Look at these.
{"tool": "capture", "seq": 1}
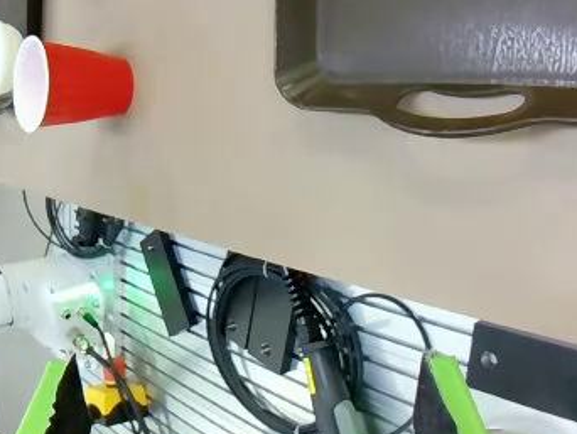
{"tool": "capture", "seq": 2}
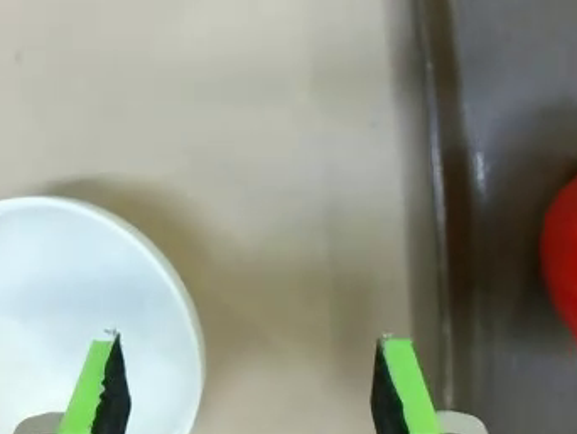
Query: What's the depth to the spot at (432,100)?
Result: That's 0.220 metres.
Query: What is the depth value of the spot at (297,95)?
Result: The camera is 0.230 metres from the spot at (297,95).
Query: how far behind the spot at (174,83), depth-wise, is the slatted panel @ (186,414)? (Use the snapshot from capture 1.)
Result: by 0.309 metres
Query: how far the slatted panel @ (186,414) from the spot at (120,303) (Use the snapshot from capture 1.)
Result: It comes to 0.223 metres.
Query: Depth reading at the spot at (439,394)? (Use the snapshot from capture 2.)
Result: It's about 0.239 metres away.
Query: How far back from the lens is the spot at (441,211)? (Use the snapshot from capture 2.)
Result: 0.223 metres from the camera.
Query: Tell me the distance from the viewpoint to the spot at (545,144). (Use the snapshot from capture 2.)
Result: Roughly 0.224 metres.
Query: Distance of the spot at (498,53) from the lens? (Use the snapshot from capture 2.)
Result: Roughly 0.221 metres.
